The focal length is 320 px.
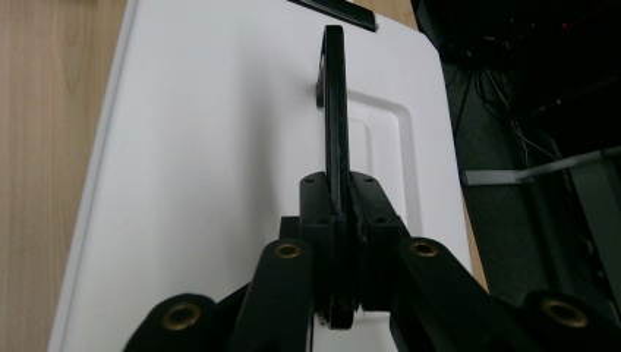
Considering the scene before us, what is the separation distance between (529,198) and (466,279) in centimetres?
177.2

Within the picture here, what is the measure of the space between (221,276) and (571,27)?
75.36 inches

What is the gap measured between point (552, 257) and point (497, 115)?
723 millimetres

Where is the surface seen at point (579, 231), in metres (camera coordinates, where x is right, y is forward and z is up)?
(1.358, 1.585, -0.272)

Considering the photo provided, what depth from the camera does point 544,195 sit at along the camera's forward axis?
1.563m

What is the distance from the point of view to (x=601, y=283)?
58.15 inches

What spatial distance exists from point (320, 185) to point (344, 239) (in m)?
0.022

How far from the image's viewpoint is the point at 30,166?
261mm

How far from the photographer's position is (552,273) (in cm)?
145.8

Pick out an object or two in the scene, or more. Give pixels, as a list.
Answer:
- lid (220, 147)

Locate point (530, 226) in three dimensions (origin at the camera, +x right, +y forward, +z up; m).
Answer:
(1.032, 1.467, -0.231)

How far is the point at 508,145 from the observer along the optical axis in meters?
1.538

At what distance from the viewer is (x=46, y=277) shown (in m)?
0.249

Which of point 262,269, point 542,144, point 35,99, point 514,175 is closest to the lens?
point 262,269

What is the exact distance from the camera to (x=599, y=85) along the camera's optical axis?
134.9 cm

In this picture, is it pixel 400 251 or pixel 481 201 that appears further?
pixel 481 201

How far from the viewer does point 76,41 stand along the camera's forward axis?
0.299 m

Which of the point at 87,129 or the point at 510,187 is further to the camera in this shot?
the point at 510,187
